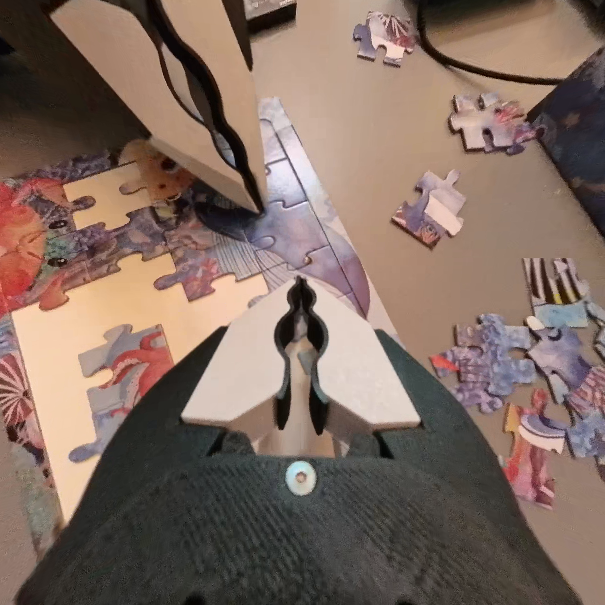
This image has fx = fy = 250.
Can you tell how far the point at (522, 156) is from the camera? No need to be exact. Depth: 0.19 m.
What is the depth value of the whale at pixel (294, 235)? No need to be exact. I'd estimate 0.16 m.
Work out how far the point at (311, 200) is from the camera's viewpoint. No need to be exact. It's roughly 0.17 m from the lens.
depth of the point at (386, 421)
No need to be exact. That's 0.06 m.
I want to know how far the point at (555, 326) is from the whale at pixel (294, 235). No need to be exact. Around 0.18 m, point to point.
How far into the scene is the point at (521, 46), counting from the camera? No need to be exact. 0.21 m from the camera.
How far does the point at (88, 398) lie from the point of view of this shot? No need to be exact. I'd estimate 0.14 m.
